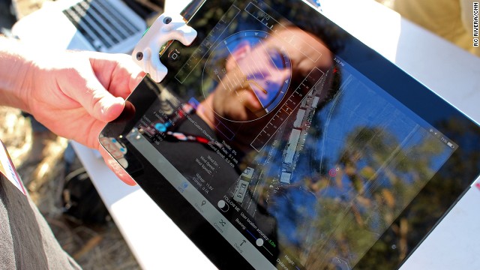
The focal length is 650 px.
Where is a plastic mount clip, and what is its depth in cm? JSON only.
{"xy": [158, 40], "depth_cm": 55.8}
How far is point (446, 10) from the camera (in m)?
0.725
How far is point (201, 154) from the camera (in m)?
0.544
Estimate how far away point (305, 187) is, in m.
0.507
